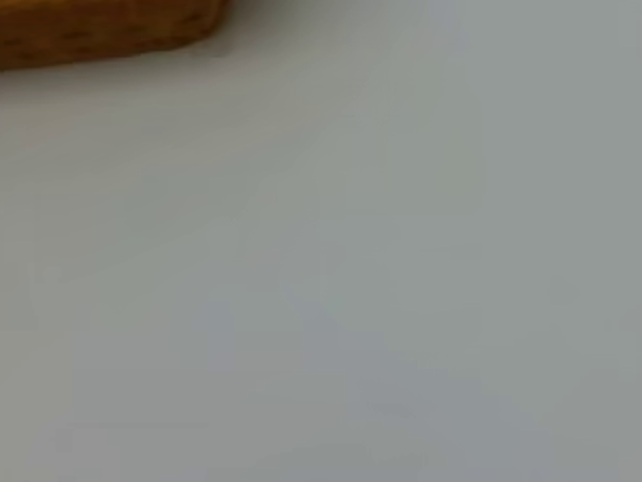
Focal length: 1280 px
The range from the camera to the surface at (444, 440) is 41.9 cm.
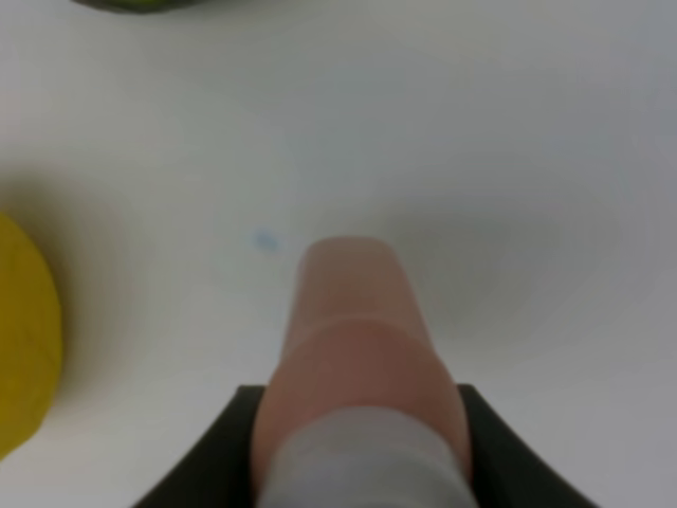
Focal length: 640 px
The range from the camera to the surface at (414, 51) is 20.0 cm.
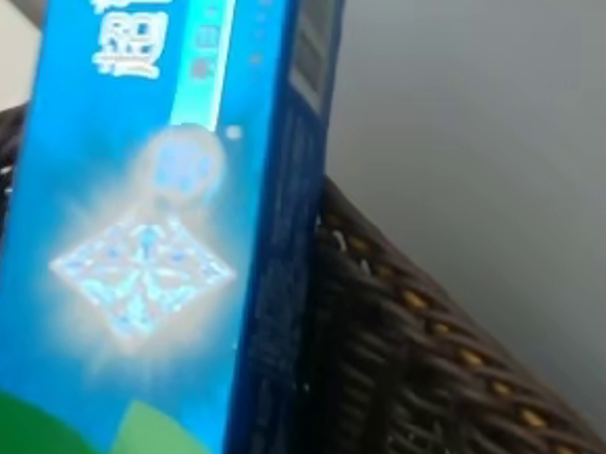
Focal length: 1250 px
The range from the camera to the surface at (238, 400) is 25.2 cm.
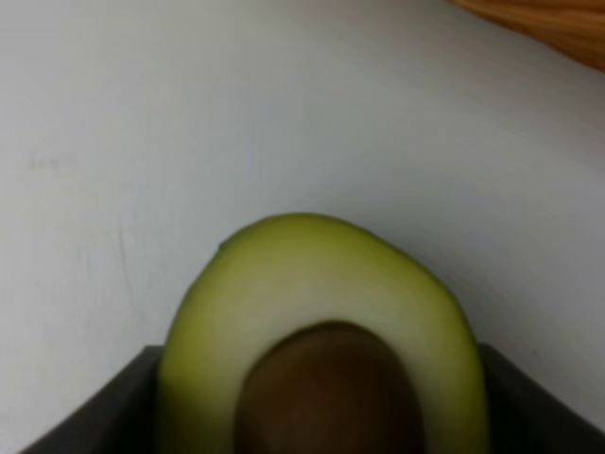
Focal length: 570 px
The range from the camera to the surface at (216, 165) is 14.1 cm.
